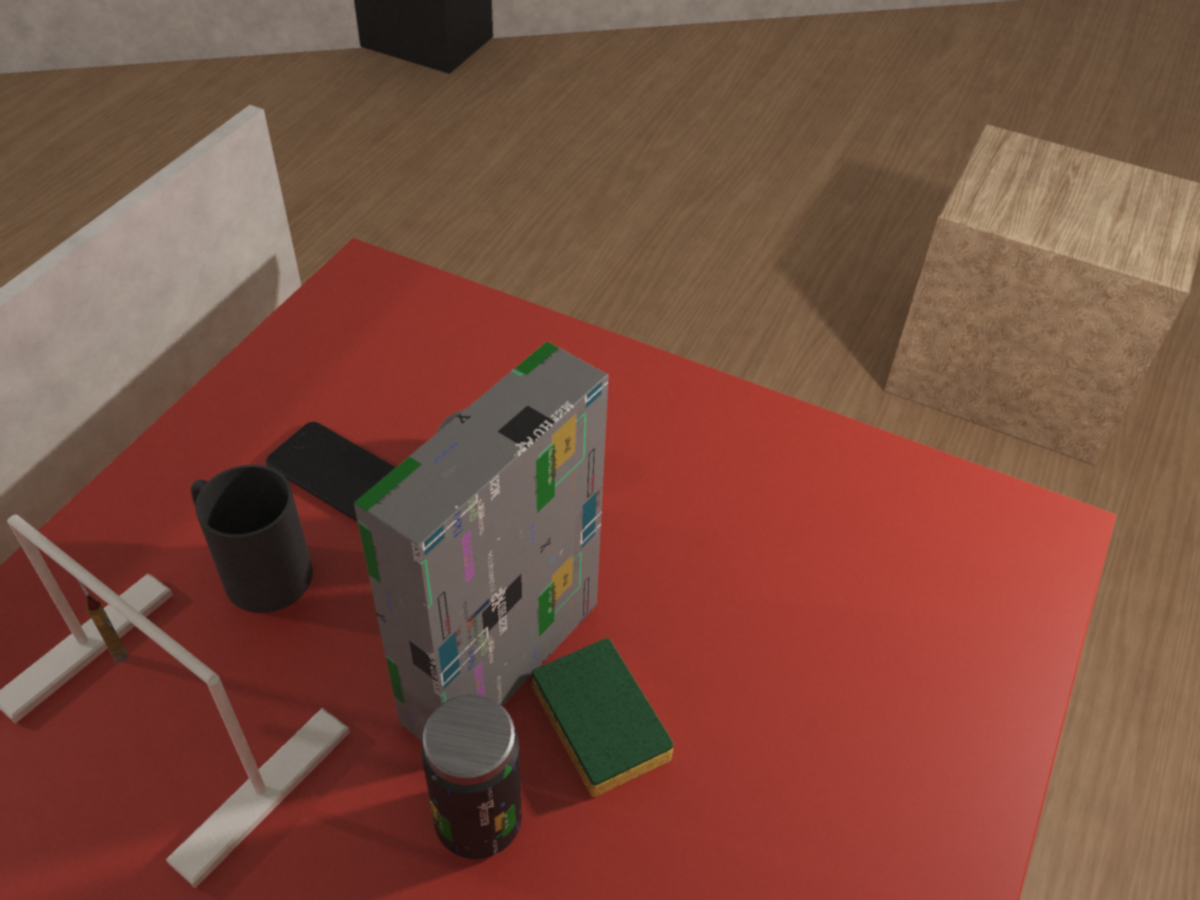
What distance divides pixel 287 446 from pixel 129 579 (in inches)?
7.70

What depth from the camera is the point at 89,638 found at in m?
0.966

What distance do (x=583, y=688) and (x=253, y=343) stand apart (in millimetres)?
568

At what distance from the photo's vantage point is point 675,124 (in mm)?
2946

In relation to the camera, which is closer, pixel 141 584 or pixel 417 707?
pixel 417 707

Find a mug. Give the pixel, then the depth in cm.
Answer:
(262, 555), 94.4 cm

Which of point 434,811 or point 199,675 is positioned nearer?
point 199,675

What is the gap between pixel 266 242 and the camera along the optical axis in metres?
1.395

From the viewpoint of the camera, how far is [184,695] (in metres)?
0.946

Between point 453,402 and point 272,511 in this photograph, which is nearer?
point 272,511

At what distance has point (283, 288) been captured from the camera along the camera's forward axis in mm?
1462

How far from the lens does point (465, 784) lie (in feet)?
2.514

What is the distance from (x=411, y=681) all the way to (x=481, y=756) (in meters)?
0.111

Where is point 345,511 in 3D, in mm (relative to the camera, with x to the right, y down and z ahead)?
(-242, 59, 1073)

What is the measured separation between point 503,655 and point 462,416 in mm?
225

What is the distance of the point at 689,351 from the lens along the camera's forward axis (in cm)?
236.9

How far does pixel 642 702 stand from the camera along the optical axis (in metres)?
0.924

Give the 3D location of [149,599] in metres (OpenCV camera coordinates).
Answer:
(-0.397, 0.132, 0.994)

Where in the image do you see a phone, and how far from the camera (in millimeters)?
(328, 466), 1108 millimeters
